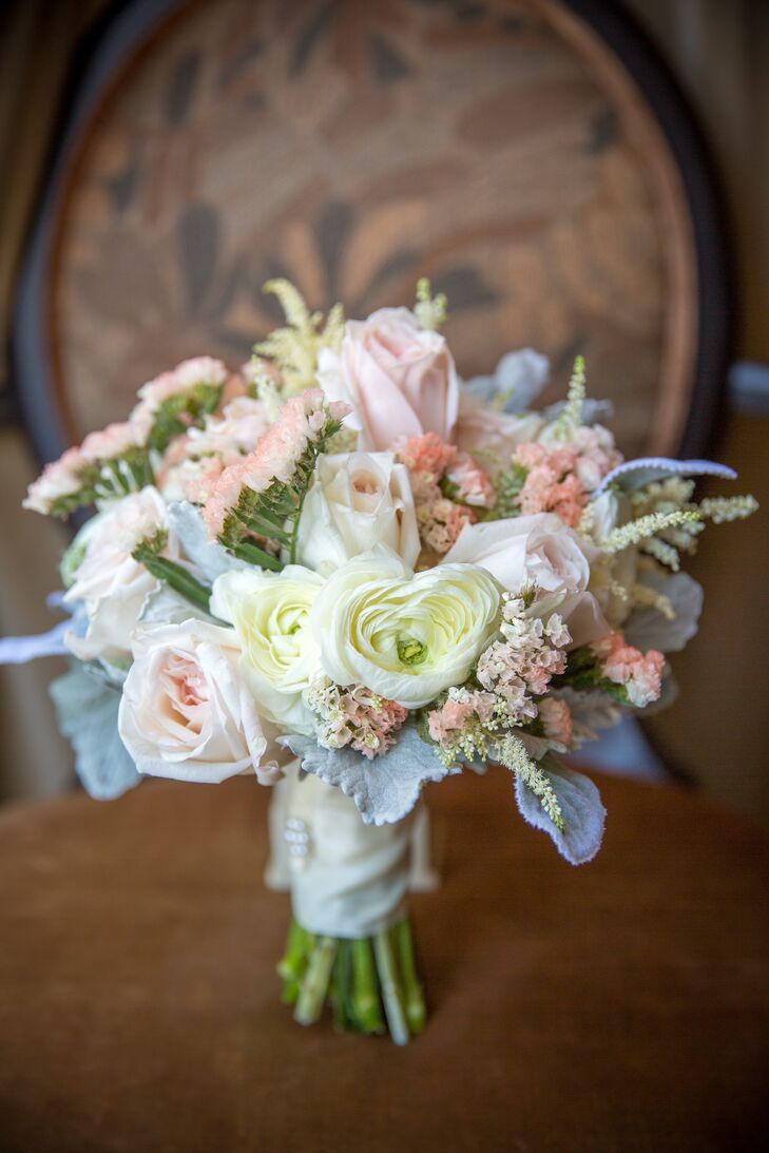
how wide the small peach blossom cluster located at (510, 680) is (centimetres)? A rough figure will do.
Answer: approx. 4cm
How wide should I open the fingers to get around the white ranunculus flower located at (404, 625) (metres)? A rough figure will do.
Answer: approx. 0.06m
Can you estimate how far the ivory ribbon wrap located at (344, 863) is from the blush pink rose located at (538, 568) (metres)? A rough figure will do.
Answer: approx. 0.17m
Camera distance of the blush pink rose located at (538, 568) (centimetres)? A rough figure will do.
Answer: approx. 52cm
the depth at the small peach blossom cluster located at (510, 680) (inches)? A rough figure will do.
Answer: approx. 20in
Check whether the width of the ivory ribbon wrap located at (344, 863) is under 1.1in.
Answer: nope
